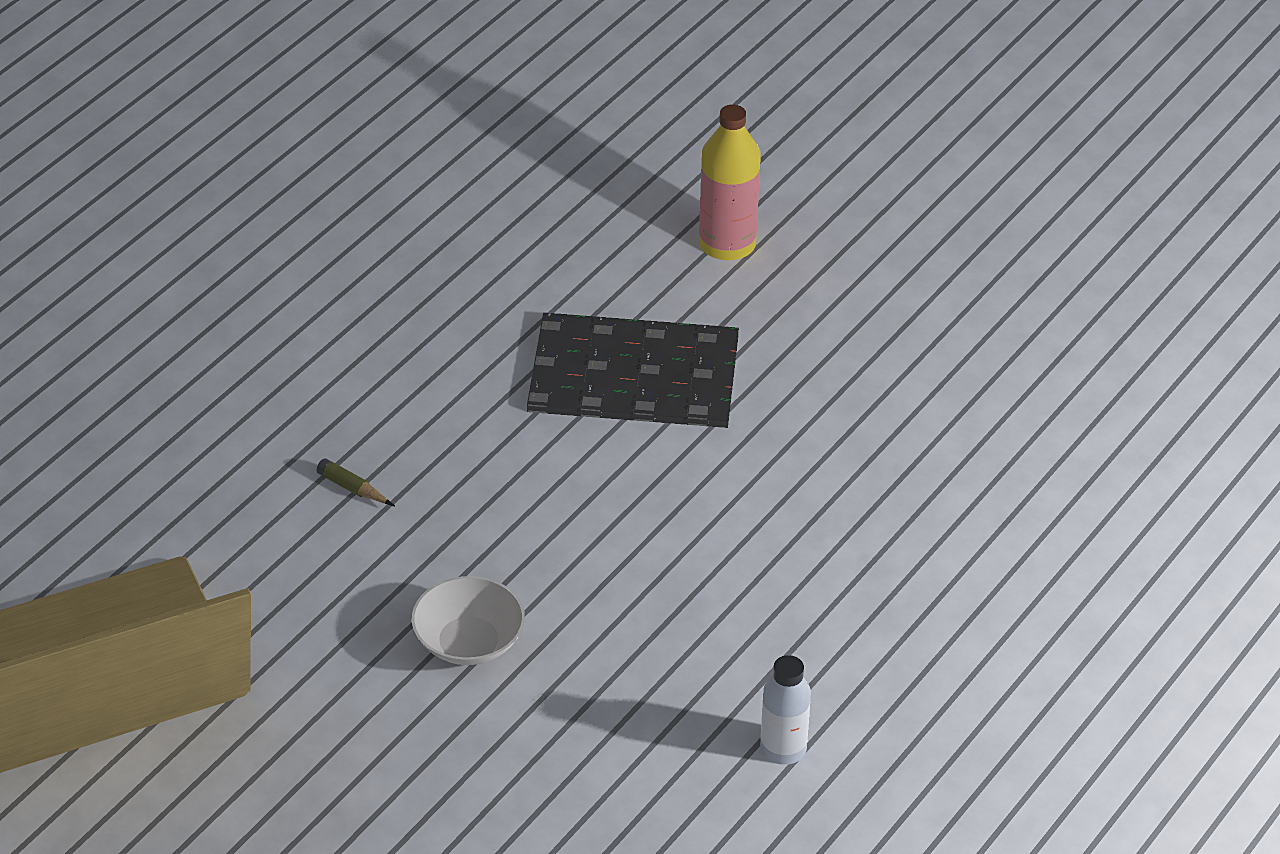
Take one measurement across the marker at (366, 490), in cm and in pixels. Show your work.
True span ≈ 10.0 cm
Opposite edges: (318, 463), (394, 506)
Apparent span = sqrt((394 - 318)^2 + (506 - 463)^2) = 87 px
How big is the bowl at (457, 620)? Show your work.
True span ≈ 11.6 cm
Opposite edges: (412, 620), (524, 620)
Apparent span = 524 - 412 = 112 px
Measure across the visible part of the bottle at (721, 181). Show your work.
True span ≈ 6.5 cm
Opposite edges: (701, 180), (758, 183)
Apparent span = sqrt((758 - 701)^2 + (183 - 180)^2) = 57 px
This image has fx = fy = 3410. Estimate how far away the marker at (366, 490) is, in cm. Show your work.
Depth = focal length * true span / apparent span = 3410 * 10.0 / 87 = 392.0 cm
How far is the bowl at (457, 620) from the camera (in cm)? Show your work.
Depth = focal length * true span / apparent span = 3410 * 11.6 / 112 = 353.2 cm
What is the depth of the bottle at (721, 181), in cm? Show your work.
Depth = focal length * true span / apparent span = 3410 * 6.5 / 57 = 388.9 cm
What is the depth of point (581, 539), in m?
3.645
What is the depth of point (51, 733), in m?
3.379
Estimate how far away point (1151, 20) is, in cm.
431.2
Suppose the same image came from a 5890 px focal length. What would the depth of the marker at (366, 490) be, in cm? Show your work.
Depth = focal length * true span / apparent span = 5890 * 10.0 / 87 = 677.0 cm
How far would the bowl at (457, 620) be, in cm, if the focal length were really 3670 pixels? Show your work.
Depth = focal length * true span / apparent span = 3670 * 11.6 / 112 = 380.1 cm
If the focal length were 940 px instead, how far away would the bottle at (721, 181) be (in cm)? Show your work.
Depth = focal length * true span / apparent span = 940 * 6.5 / 57 = 107.2 cm
